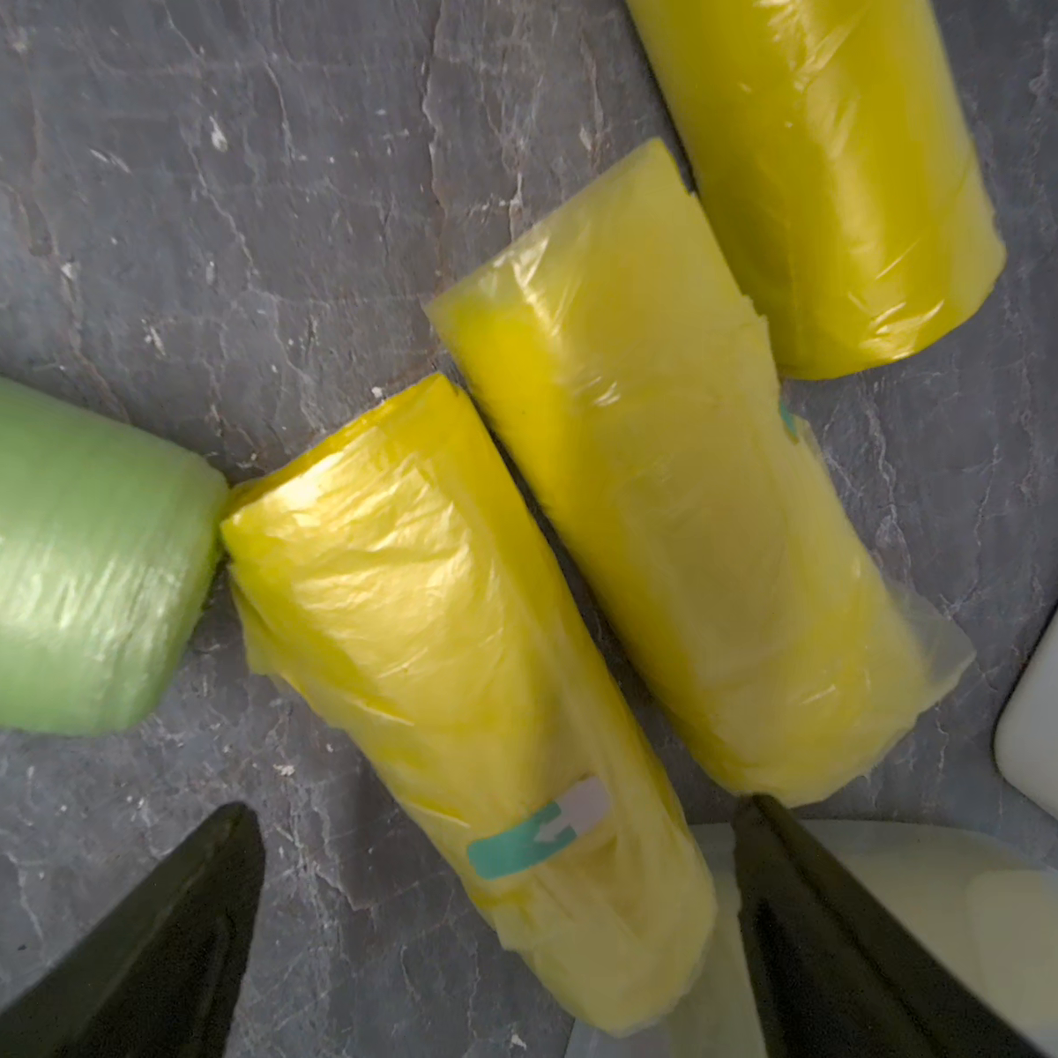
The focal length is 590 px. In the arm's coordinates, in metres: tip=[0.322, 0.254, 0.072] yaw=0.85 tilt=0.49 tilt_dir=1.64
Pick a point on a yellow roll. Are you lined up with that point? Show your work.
Yellow roll: at (463, 696)
Where the gripper would land: (452, 770)
Error right in the image ≈ 0.002 m
Error up in the image ≈ 0.015 m
Image right, in the arm's axes = (cos(yaw), sin(yaw)) = (cos(0.85), sin(0.85)) = (0.660, 0.751)
Image up, in the arm's axes = (-sin(yaw), cos(yaw)) = (-0.751, 0.660)
Move = error right * image right + error up * image up = 0.002 * (0.660, 0.751) + 0.015 * (-0.751, 0.660) = (-0.010, 0.011) m
Target = tip + move = (0.322, 0.254) + (-0.010, 0.011) = (0.312, 0.265) m
Length of the move = sqrt((-0.010)^2 + 0.011^2) = 0.015 m
Lined up (within 0.02 m)? 0.015 < 0.02, so yes
